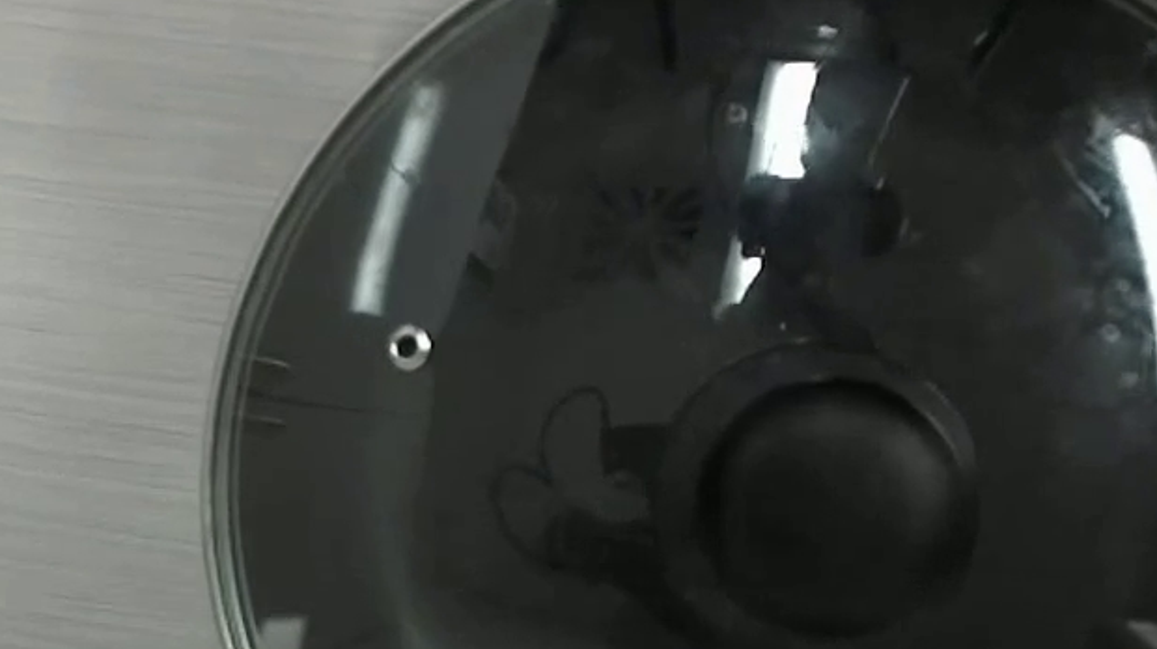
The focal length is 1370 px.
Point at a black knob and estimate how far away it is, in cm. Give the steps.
Position in the image: (836, 487)
Edges: (718, 575), (947, 438)
Size in the image = √((947 - 718)² + (575 - 438)²) = 267 px
Actual size ≈ 4.5 cm
Distance from the camera = focal length · actual size / size in the image = 1370 · 4.5 / 267 = 23.1 cm
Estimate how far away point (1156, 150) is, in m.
0.27
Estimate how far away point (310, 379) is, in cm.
31.3
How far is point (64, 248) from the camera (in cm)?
41.6
